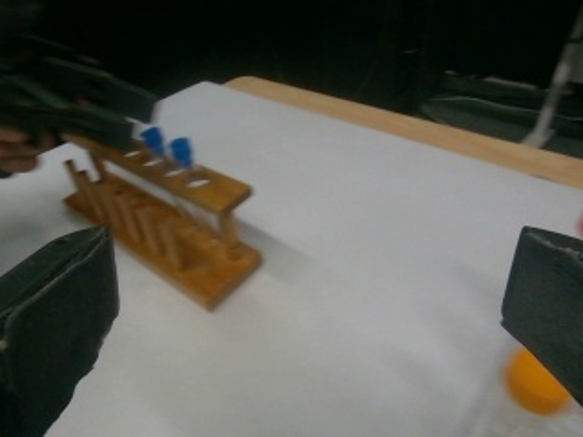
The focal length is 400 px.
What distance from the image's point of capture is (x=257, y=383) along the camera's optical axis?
10.61 inches

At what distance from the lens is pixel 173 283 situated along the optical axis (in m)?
0.332

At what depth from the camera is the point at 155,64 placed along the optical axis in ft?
4.061

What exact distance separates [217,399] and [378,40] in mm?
1534

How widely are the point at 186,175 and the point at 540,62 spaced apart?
2.109 metres

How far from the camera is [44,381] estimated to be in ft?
0.198

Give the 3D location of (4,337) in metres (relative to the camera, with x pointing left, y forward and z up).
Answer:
(0.040, 0.052, -0.017)

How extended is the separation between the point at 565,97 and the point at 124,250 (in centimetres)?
207.2

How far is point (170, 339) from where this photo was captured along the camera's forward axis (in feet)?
0.982

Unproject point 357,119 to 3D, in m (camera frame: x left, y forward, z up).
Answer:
(-0.099, 0.602, 0.149)

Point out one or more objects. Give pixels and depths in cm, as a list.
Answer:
- orange cap (532, 383): 23.9 cm

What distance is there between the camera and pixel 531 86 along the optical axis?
1973 mm

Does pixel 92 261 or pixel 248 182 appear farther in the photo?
pixel 248 182

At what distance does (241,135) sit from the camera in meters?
0.545

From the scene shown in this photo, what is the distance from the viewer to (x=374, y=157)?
0.479 meters

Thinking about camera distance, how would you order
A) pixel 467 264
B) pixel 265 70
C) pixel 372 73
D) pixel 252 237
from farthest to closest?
pixel 265 70
pixel 372 73
pixel 252 237
pixel 467 264

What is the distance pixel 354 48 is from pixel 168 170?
1.436 metres

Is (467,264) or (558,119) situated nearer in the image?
(467,264)
